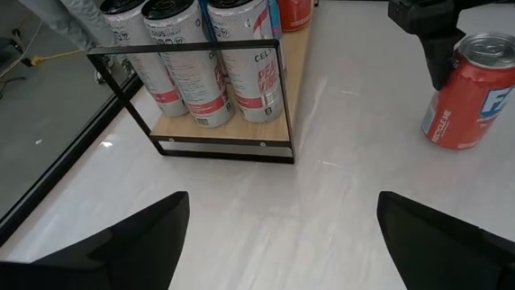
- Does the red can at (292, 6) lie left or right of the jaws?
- Right.
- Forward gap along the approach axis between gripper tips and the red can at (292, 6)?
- Roughly 39.3 cm.
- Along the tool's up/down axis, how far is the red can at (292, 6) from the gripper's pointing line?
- 11.3 cm up.
